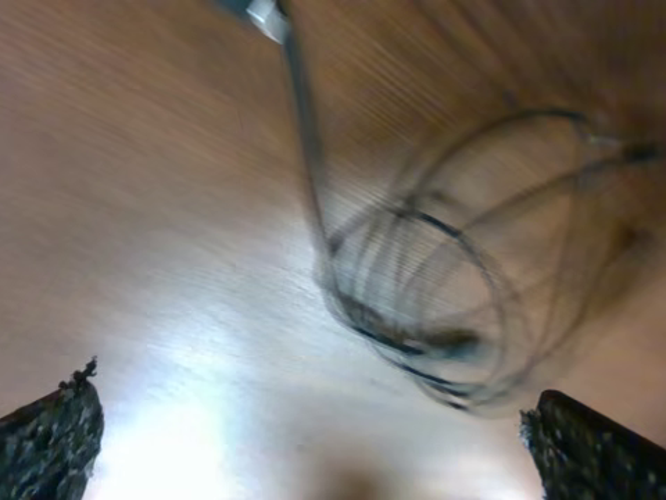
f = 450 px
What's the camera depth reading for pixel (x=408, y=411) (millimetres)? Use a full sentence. Looking through the camera, pixel (x=408, y=411) is about 306 millimetres away.
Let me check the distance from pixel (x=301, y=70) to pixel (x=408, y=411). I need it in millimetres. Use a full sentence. The distance separating pixel (x=301, y=70) and pixel (x=408, y=411) is roughly 236 millimetres.
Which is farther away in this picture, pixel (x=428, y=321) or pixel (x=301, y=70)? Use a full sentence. Between pixel (x=428, y=321) and pixel (x=301, y=70), the one lying at greater depth is pixel (x=428, y=321).
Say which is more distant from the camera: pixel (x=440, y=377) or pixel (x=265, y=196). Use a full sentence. Of pixel (x=440, y=377) and pixel (x=265, y=196), the more remote from the camera is pixel (x=440, y=377).
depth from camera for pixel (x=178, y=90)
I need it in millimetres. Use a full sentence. The distance from the camera to pixel (x=178, y=90) is 145 millimetres.
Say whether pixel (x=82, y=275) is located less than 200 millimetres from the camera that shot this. Yes
